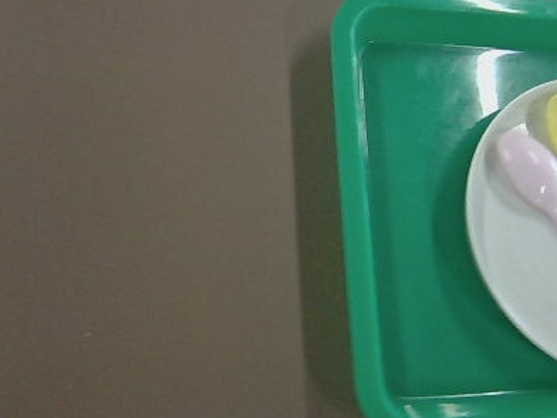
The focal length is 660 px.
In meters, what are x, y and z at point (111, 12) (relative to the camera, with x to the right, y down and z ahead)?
(-0.100, -0.118, 0.389)

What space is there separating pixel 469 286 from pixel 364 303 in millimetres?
78

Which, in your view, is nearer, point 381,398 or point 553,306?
point 381,398

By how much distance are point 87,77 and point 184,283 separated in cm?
13.2

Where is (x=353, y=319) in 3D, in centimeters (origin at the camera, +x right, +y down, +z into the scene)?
(3.8, 5.6, 34.3)

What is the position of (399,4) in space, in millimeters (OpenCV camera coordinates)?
(71, -119, 380)

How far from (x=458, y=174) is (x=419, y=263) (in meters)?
0.061

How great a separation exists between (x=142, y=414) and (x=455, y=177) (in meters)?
0.221

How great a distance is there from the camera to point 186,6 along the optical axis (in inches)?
15.60

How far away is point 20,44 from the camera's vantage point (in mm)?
378

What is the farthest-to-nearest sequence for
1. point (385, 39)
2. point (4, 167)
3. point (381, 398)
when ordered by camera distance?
point (385, 39) → point (4, 167) → point (381, 398)

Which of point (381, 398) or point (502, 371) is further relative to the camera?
point (502, 371)

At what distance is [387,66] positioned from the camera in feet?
1.315

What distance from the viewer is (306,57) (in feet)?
1.315

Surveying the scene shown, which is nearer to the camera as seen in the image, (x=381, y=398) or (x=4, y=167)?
(x=381, y=398)

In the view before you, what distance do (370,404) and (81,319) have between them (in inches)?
6.19

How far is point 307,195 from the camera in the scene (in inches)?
15.15

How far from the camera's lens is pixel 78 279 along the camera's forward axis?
36.3 cm

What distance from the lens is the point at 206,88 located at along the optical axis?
38.9cm

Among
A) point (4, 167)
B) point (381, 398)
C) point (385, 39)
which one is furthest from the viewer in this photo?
point (385, 39)

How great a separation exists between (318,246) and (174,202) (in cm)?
8.6

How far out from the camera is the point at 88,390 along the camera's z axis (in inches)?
13.90

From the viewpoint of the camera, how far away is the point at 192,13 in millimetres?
396
